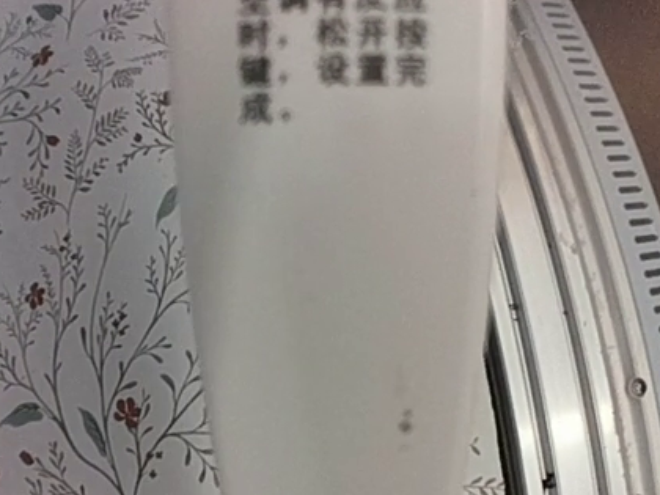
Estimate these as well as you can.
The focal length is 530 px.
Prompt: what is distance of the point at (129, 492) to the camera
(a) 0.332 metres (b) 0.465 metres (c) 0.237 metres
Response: (c)

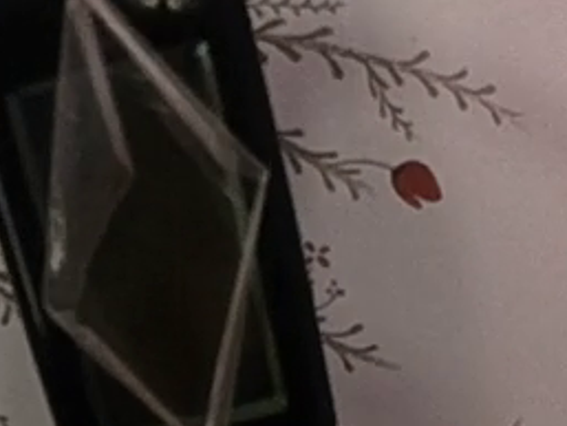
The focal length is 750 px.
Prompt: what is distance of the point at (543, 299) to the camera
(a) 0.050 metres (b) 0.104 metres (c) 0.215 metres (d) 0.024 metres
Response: (b)

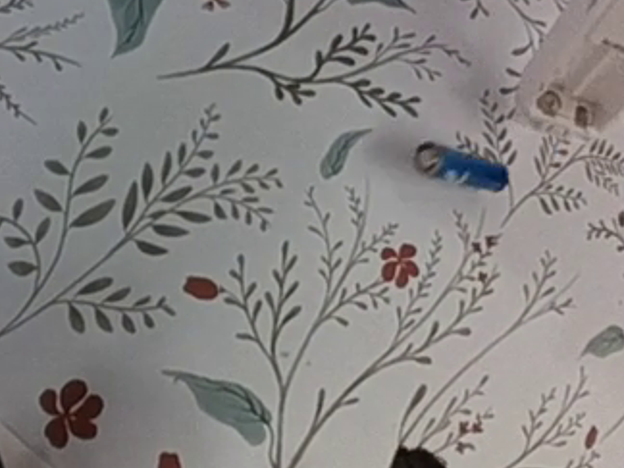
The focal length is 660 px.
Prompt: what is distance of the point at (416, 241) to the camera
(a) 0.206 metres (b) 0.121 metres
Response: (a)

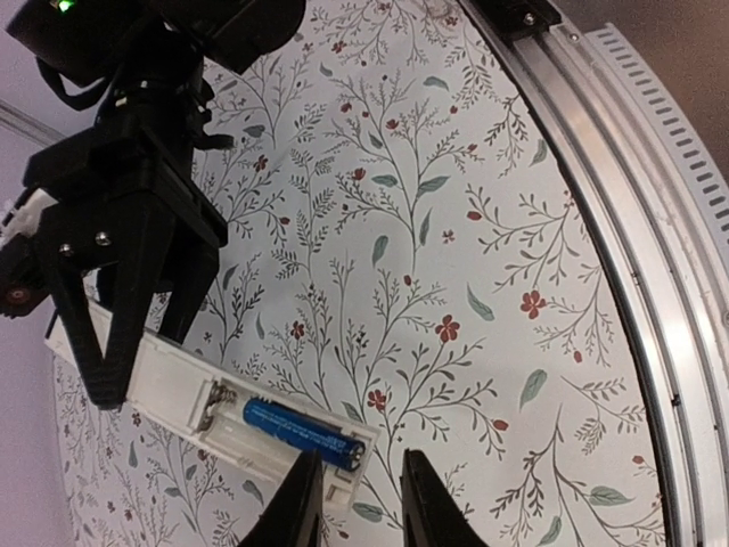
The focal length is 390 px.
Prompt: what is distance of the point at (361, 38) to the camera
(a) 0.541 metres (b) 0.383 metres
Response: (b)

